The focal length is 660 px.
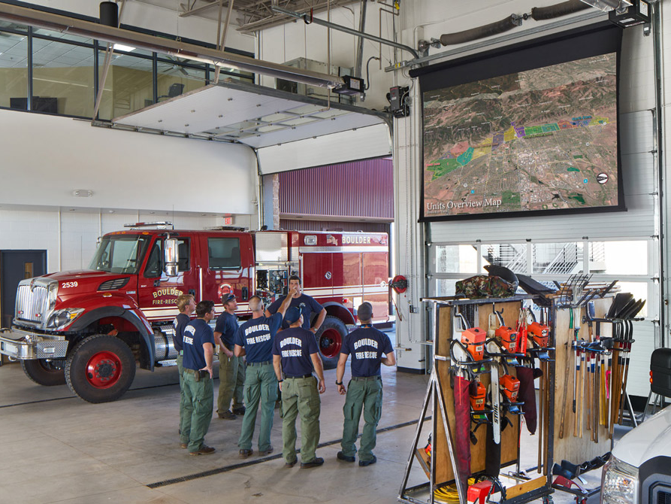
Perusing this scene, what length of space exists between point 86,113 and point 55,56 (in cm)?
130

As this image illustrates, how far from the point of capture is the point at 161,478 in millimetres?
6451

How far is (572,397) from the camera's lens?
5.92 m

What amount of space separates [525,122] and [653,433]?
6724 millimetres

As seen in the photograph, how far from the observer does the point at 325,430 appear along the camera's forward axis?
8187mm

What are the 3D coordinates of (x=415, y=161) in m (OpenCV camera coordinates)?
(1.42, -1.62, 11.85)

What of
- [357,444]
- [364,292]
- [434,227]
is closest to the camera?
[357,444]

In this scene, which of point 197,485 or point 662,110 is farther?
point 662,110

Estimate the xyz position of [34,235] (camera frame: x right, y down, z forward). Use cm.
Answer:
(-612, -33, 1338)

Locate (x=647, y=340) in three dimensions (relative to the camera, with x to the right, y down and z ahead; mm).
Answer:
(4257, 1205, 9111)

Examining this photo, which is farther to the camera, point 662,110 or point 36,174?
point 36,174

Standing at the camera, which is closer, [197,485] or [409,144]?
[197,485]

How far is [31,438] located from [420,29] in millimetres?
8843

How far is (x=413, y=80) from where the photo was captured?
1187 cm

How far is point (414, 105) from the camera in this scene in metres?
11.9

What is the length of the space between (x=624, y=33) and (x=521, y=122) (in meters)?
1.84

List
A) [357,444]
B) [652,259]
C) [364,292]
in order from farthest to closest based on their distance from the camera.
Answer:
[364,292]
[652,259]
[357,444]

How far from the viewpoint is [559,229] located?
1007 cm

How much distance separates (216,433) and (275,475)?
1.88 m

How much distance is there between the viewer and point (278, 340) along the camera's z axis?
22.2 feet

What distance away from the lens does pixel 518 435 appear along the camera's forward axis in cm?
595

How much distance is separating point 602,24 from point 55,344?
8979mm

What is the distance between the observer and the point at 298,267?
1250 cm
